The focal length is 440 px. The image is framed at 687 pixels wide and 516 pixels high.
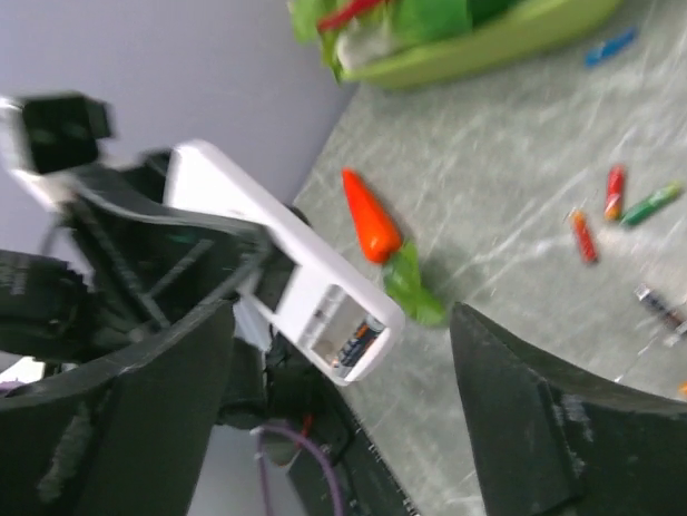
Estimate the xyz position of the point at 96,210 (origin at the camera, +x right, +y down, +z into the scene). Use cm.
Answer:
(-12.8, -2.5, 22.9)

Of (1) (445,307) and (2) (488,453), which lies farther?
(1) (445,307)

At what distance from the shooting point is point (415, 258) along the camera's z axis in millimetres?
416

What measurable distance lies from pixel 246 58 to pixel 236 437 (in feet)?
1.747

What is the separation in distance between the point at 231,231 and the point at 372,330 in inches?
2.98

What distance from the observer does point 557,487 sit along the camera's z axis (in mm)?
68

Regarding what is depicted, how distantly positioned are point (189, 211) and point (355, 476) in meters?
0.369

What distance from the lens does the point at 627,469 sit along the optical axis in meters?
0.053

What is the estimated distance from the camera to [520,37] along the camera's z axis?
15.82 inches

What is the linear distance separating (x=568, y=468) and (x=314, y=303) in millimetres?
140

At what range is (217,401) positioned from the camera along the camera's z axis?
135 mm

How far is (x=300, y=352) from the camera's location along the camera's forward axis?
574 mm

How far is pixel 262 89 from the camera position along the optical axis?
0.626 meters

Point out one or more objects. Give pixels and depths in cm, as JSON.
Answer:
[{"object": "orange toy carrot", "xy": [370, 222], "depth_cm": 50.2}, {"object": "thin cylindrical batteries", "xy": [581, 236], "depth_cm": 35.1}, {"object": "remote control", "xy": [315, 276], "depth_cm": 18.8}]

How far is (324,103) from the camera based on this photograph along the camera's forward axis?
0.679 meters

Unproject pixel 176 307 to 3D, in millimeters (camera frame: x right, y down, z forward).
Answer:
(-86, 25, 229)

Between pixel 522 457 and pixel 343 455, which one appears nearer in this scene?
pixel 522 457

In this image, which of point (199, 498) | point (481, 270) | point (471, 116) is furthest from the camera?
point (199, 498)
